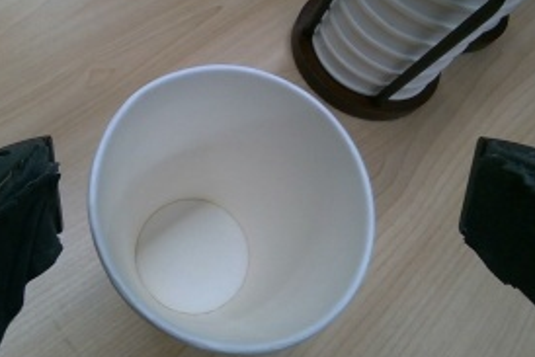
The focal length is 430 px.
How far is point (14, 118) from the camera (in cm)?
23.8
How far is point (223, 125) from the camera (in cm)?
16.8
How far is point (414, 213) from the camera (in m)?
0.26
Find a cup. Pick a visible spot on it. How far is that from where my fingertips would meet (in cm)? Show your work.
Where the fingertips would meet: pixel (252, 174), depth ≈ 11.4 cm
Cup: pixel (233, 205), depth ≈ 22.2 cm
Ahead = object depth − fingertip depth = 22.2 − 11.4 = 10.8 cm
Right of the fingertips ≈ -0.1 cm
Down from the fingertips ≈ 2.3 cm
Straight-line distance = √(ahead² + right² + down²) = √(10.8² + (-0.1)² + 2.3²) = 11.0 cm
